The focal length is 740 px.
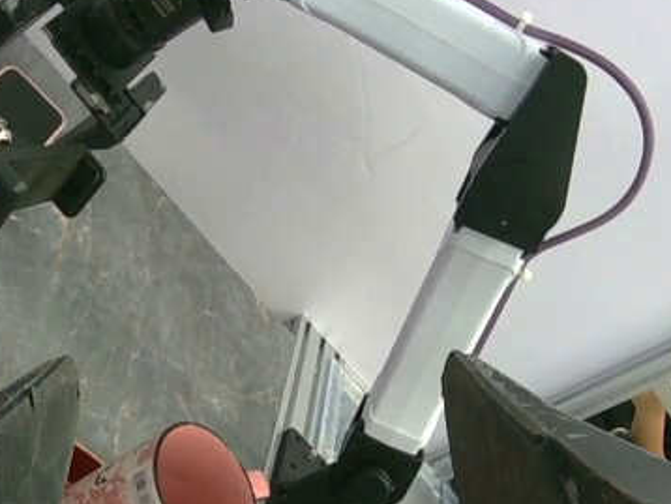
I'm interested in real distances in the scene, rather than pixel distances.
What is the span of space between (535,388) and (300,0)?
2.077ft

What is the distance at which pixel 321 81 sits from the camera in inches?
31.43

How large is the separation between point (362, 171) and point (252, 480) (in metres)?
0.452

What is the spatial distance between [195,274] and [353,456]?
0.277 m

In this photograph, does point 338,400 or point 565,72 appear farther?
point 338,400

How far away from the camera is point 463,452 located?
132mm

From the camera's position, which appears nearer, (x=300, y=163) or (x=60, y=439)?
(x=60, y=439)

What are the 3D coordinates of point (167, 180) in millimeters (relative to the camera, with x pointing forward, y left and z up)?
(857, 199, 84)

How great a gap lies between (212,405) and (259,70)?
1.186ft

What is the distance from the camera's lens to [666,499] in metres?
0.078

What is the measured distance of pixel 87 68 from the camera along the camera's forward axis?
0.558 meters

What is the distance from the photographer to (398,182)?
845 millimetres

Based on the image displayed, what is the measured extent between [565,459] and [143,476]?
1.115 feet

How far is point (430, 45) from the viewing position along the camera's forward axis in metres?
0.505

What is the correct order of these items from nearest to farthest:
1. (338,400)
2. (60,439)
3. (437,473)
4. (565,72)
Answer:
(60,439) → (565,72) → (338,400) → (437,473)

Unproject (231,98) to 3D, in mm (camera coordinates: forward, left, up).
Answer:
(811, 116, 170)

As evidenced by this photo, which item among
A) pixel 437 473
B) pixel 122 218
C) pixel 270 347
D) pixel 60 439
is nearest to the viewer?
pixel 60 439

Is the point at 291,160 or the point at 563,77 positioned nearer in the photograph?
the point at 563,77

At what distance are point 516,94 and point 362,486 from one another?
32.8 centimetres

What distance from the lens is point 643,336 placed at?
913 mm

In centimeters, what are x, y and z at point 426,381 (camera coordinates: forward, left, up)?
(57.6, -6.9, -10.0)

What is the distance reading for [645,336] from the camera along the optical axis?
2.993 ft

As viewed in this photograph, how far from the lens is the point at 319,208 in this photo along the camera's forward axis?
0.865 meters
